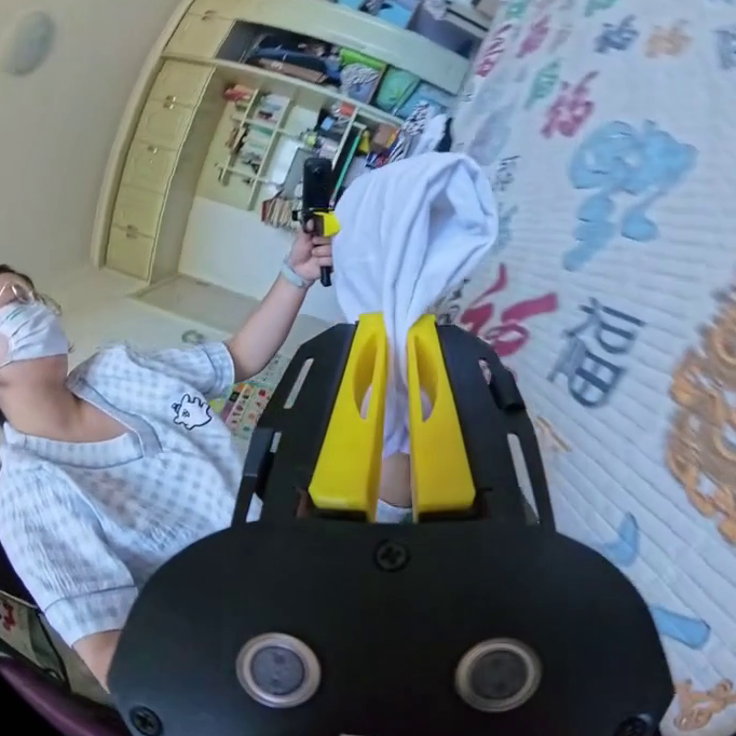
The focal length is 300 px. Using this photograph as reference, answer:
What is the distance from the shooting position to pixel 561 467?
192 millimetres

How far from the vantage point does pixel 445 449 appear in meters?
0.07

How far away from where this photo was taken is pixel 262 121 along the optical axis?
193.3cm

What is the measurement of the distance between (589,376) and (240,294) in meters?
3.02

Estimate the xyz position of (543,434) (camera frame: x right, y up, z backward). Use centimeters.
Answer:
(14.0, -5.8, -21.9)

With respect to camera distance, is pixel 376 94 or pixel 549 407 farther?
pixel 376 94

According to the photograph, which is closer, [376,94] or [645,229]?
[645,229]

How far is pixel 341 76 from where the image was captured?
5.125 ft

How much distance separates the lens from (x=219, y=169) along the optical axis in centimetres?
219.2

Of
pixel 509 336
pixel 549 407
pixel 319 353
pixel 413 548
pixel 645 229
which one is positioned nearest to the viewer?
pixel 413 548

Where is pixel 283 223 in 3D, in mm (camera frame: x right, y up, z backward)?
(-675, 1081, -2122)

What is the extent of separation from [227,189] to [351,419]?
300.0cm

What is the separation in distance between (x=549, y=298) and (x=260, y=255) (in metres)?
2.79

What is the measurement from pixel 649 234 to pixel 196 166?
3078mm

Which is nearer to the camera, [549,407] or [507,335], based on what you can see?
[549,407]

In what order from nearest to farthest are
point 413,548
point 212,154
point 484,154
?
1. point 413,548
2. point 484,154
3. point 212,154

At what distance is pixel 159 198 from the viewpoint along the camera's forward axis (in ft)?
6.20

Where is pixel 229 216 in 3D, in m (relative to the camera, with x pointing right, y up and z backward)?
(-1.304, 1.329, -2.406)

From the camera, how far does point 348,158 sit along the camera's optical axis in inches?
77.57

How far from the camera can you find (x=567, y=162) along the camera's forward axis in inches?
9.11

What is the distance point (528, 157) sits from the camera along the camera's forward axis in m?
0.30

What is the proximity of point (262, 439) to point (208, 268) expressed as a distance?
10.249 ft

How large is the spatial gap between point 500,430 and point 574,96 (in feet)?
1.38
